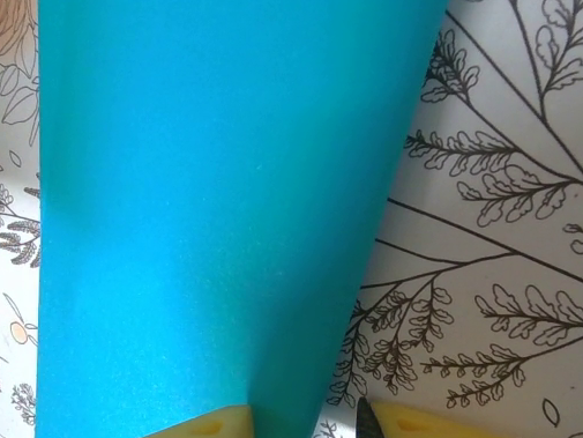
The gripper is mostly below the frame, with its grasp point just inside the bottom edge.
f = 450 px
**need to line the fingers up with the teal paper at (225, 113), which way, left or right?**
left

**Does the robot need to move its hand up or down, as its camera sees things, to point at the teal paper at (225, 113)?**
up

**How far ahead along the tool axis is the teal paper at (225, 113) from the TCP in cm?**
approx. 1.7 centimetres

